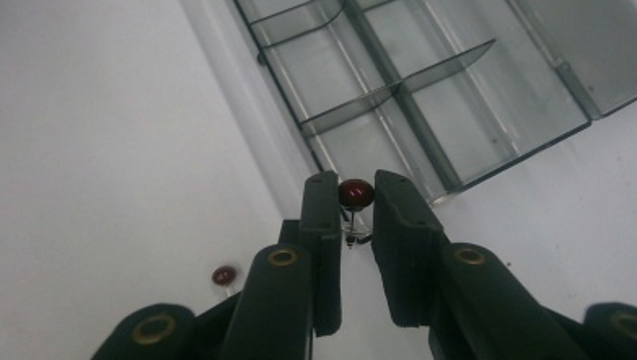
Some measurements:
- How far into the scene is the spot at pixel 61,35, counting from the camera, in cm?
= 19.4
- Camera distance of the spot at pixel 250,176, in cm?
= 18.6
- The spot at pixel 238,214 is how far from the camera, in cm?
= 18.1
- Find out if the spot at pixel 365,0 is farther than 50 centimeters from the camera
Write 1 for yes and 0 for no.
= 0
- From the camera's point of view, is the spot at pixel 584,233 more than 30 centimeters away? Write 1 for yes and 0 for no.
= 0
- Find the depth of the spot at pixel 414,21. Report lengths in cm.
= 21.3
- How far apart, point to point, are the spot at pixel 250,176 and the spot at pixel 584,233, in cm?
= 18.5
